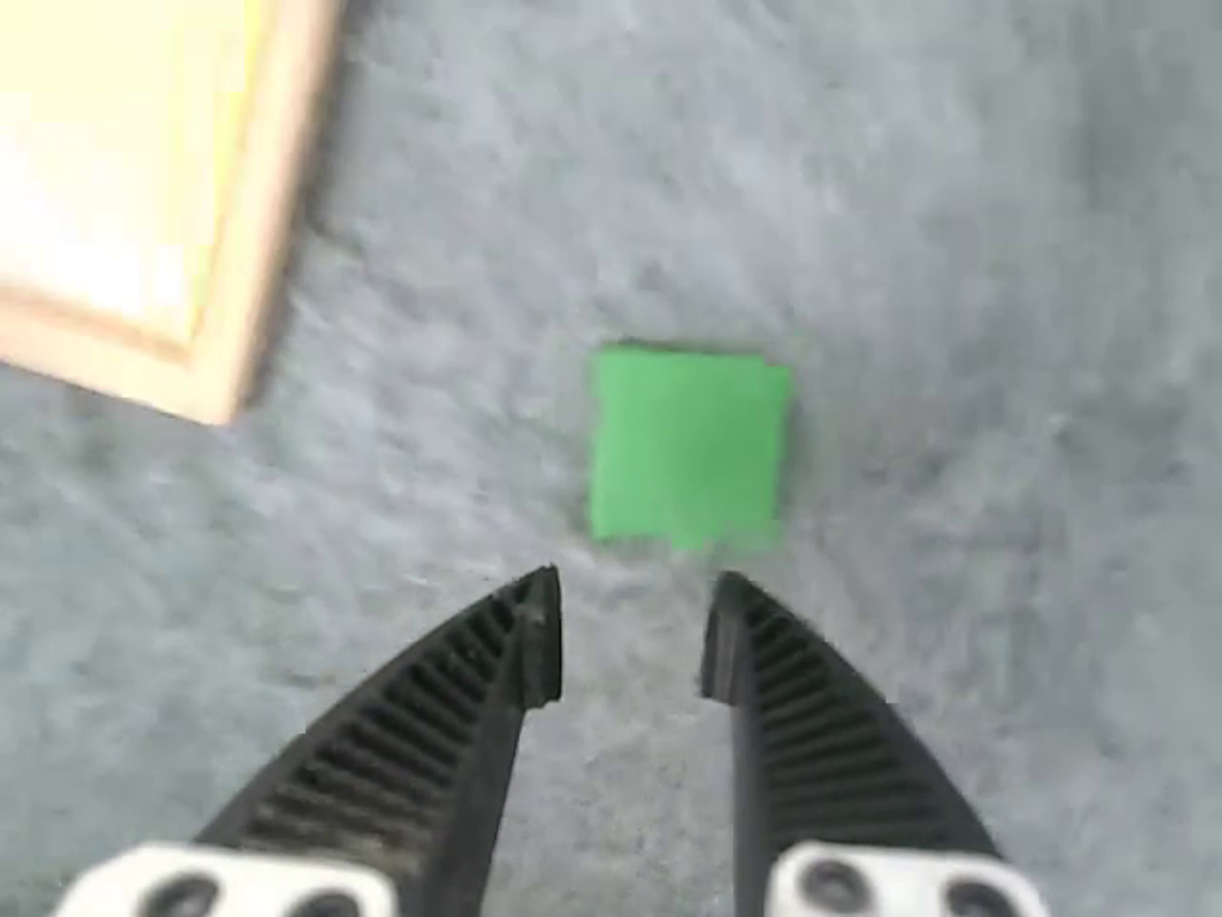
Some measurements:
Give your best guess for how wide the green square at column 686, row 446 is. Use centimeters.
3.7 centimeters
